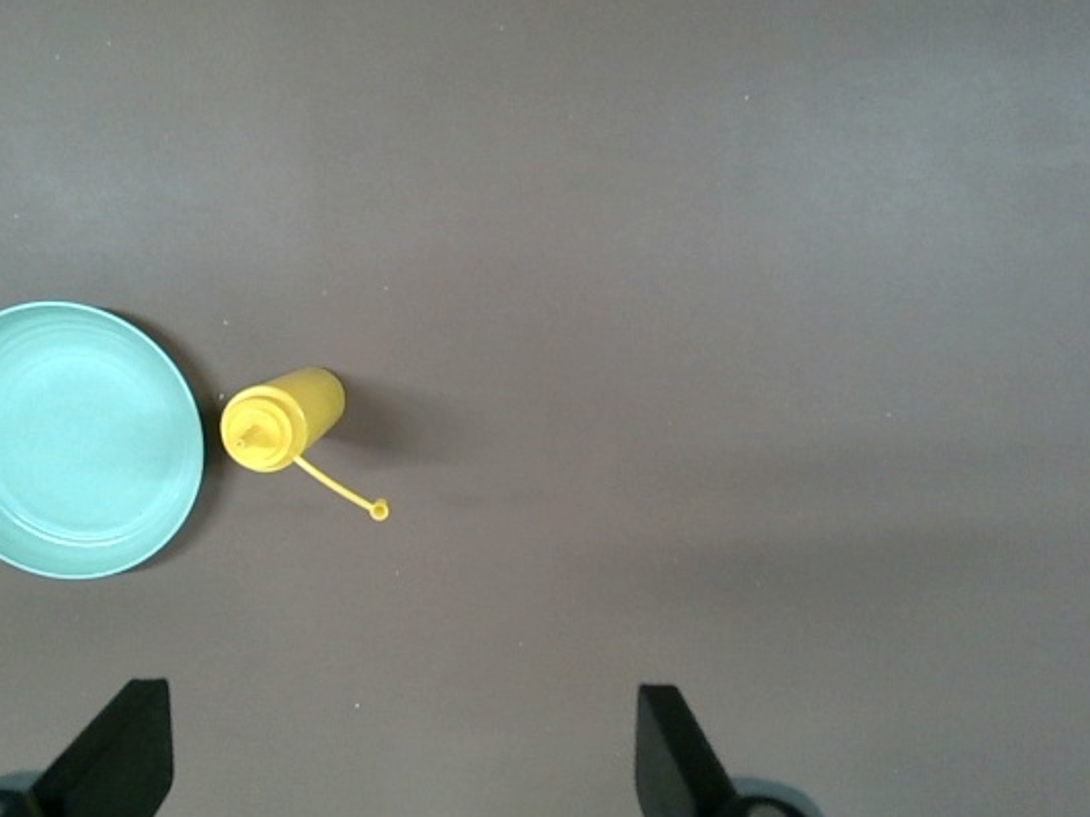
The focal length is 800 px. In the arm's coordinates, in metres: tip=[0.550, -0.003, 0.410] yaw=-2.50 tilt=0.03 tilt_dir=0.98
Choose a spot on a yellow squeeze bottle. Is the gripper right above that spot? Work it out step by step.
Yellow squeeze bottle: pixel (274, 419)
Going straight down, the gripper lands at: (456, 423)
Error right in the image ~ -0.095 m
Error up in the image ~ 0.023 m
Image right, in the arm's axes = (cos(yaw), sin(yaw)) = (cos(-2.50), sin(-2.50)) = (-0.801, -0.598)
Image up, in the arm's axes = (-sin(yaw), cos(yaw)) = (0.598, -0.801)
Move = error right * image right + error up * image up = -0.095 * (-0.801, -0.598) + 0.023 * (0.598, -0.801) = (0.090, 0.038) m
Goal = tip + move = (0.550, -0.003) + (0.090, 0.038) = (0.640, 0.035) m
Length of the move = sqrt(0.090**2 + 0.038**2) = 0.098 m
Lined up (within 0.02 m)? 0.098 >= 0.02, so no
